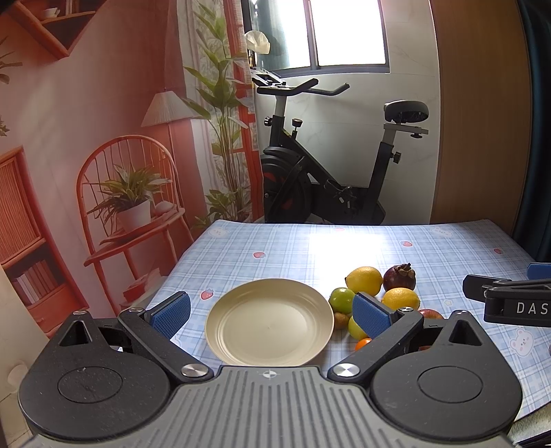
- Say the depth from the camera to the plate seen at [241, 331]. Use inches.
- Approx. 15.3 in.
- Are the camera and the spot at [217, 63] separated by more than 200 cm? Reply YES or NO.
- NO.
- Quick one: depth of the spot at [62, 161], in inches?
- Approx. 23.7 in.
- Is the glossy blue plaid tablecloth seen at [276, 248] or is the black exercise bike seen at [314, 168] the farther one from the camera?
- The black exercise bike.
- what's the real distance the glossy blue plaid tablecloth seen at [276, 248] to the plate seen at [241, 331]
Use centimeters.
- Approx. 25.9 cm.
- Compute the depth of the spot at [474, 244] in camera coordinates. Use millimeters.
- Approx. 505 mm.
